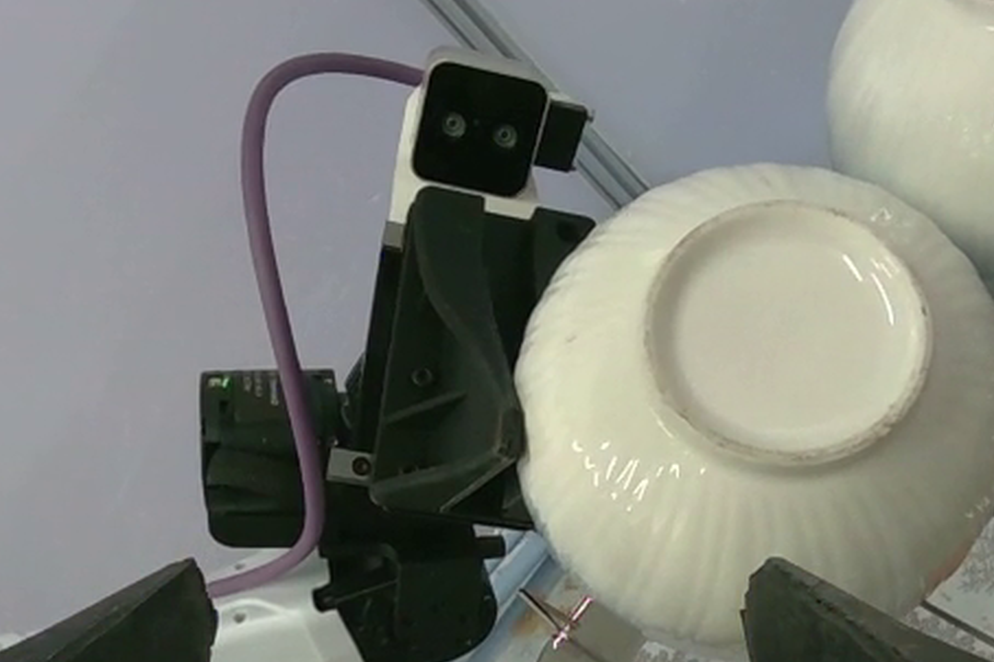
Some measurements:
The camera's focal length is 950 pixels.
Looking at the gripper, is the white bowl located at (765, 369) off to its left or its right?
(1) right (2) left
(1)
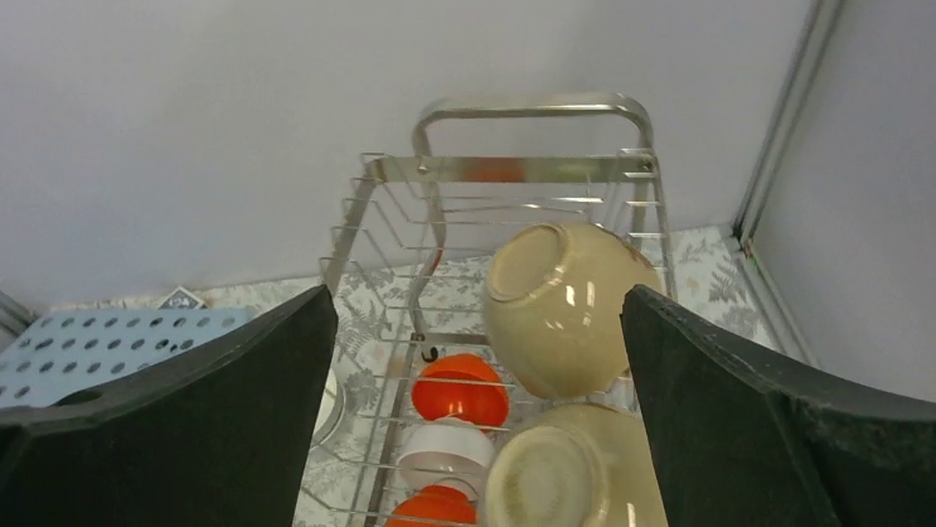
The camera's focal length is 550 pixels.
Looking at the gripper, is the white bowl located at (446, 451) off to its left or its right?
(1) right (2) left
(2)
